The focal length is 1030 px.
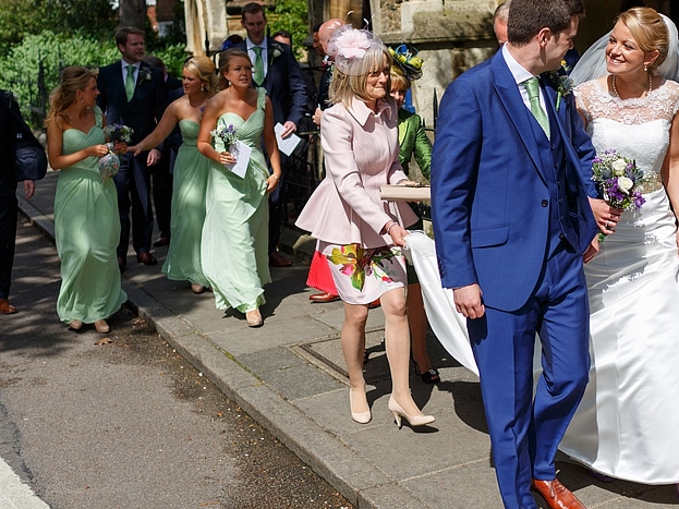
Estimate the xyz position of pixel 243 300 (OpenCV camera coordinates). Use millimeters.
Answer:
(-736, 351, 7899)

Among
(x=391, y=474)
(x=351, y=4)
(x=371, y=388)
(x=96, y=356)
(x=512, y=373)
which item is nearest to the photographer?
(x=512, y=373)

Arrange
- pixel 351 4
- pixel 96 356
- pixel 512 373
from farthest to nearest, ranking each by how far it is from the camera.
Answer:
pixel 351 4 → pixel 96 356 → pixel 512 373

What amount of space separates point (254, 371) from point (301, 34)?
17653 millimetres

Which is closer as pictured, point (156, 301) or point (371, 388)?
point (371, 388)

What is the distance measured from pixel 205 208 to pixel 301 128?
9.01 ft

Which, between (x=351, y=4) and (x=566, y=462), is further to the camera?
(x=351, y=4)

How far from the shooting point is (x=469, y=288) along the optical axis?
3923 mm

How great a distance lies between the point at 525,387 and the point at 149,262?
673cm

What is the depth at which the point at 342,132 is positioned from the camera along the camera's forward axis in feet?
17.6

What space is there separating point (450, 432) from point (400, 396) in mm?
328

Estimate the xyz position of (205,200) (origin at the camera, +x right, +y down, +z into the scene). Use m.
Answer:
(-1.17, -0.48, 8.99)

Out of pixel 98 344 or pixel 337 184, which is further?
pixel 98 344

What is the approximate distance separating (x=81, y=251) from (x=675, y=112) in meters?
4.88

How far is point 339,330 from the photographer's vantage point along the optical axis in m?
7.57

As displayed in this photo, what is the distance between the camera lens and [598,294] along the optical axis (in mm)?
4564

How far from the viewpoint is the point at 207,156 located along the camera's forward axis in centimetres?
798

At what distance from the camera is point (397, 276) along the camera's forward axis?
215 inches

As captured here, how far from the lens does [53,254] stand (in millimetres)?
11419

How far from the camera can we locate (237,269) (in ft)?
26.2

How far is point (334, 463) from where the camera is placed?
5.10 meters

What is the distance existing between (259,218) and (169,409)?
2307mm

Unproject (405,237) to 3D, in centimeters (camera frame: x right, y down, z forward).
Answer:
(35, -9, 537)
